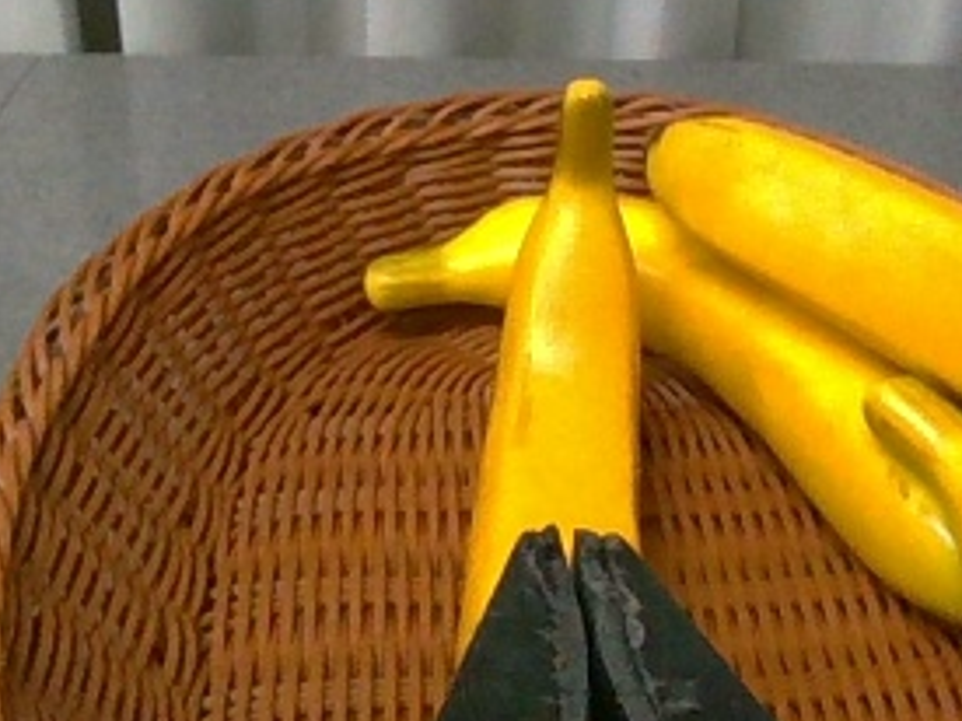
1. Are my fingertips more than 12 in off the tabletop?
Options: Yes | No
No
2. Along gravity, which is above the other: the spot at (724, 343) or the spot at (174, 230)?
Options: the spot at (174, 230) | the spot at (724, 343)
the spot at (174, 230)
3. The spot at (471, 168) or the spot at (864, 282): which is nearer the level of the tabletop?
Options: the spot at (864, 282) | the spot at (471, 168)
the spot at (471, 168)
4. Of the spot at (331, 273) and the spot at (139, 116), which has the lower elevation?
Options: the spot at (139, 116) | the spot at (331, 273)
the spot at (139, 116)
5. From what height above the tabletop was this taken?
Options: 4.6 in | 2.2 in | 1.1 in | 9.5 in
9.5 in
